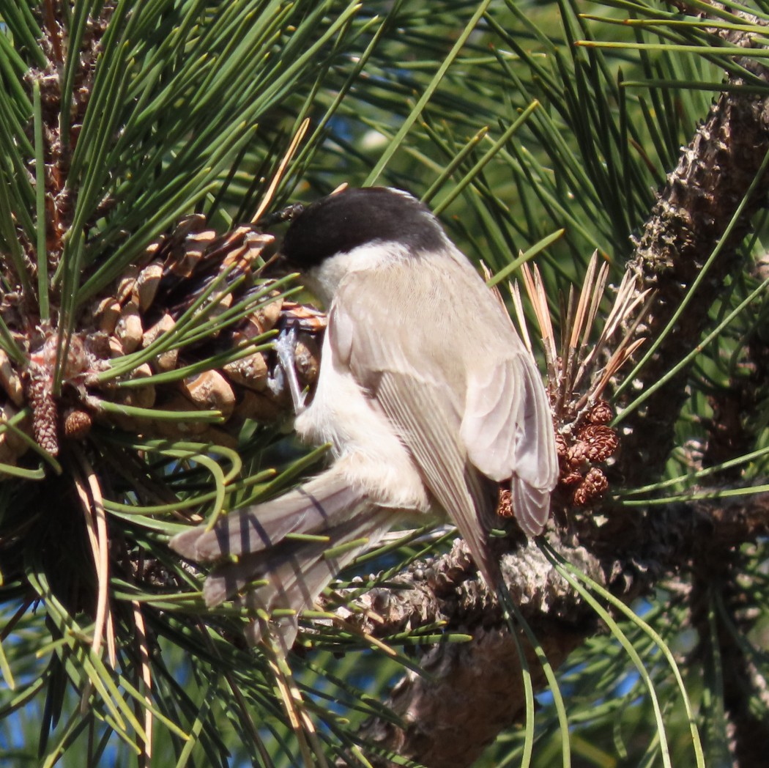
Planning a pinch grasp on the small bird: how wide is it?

55 millimetres wide.

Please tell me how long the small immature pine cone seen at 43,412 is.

I'd say 15 millimetres.

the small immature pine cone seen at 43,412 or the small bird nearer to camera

The small immature pine cone, it seems.

